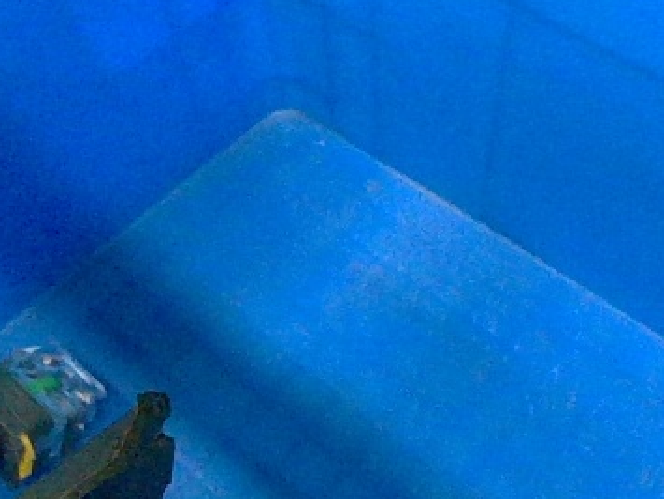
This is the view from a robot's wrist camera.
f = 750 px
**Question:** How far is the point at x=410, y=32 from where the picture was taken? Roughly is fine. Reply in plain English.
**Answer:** 294 mm.

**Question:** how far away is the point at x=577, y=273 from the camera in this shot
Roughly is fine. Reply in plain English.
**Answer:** Somewhere near 323 mm.

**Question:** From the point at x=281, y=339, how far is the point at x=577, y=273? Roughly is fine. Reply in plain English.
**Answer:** Just about 133 mm.

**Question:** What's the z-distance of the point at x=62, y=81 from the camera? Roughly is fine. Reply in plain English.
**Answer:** 296 mm or so.

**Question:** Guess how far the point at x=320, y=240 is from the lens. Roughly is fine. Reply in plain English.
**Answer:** Close to 354 mm.

